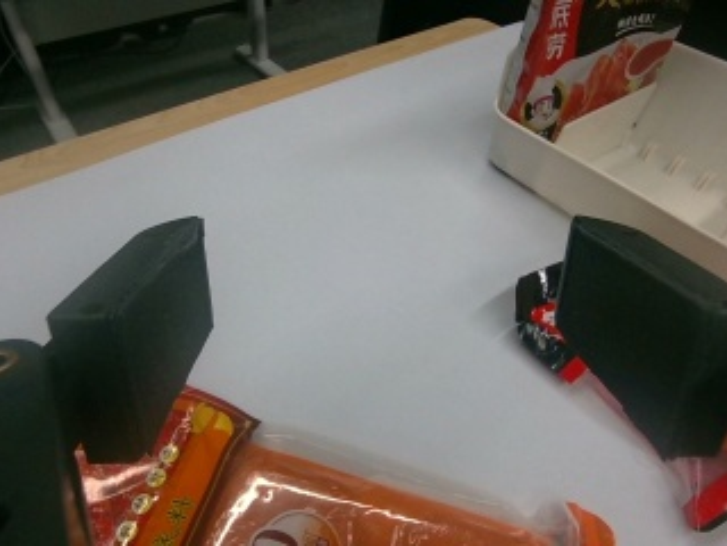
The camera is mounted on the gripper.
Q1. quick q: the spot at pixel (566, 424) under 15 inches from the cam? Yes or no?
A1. yes

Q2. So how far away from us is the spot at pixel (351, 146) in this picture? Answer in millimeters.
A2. 423 millimeters

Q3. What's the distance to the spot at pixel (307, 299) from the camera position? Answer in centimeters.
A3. 30.7 centimeters

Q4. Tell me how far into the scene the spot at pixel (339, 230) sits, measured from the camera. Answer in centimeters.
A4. 35.1 centimeters

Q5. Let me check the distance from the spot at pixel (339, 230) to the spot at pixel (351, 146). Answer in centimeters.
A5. 10.7 centimeters

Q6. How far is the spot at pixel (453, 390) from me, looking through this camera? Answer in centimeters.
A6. 27.1 centimeters

